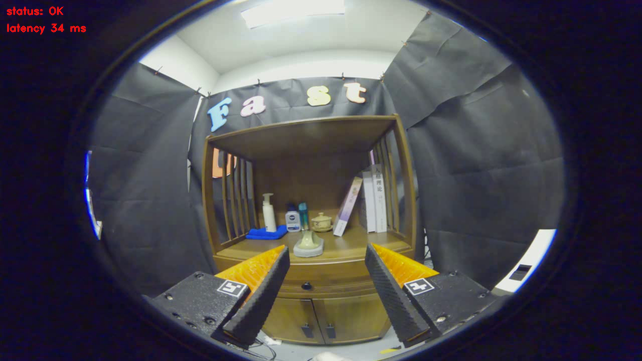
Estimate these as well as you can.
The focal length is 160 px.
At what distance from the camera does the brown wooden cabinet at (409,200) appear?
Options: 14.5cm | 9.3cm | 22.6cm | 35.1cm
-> 35.1cm
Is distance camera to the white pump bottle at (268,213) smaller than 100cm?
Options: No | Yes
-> Yes
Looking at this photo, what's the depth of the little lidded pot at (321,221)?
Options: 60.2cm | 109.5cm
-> 60.2cm
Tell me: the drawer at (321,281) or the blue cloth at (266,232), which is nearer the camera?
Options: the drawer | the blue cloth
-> the drawer
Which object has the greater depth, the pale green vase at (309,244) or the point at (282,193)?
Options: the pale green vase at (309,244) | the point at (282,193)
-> the point at (282,193)
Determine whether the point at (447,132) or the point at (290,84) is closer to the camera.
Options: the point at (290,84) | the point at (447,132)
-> the point at (447,132)
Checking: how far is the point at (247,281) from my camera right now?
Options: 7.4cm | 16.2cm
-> 7.4cm
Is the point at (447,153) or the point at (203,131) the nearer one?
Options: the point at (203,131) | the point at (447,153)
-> the point at (447,153)
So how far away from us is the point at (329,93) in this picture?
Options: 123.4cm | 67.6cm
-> 123.4cm
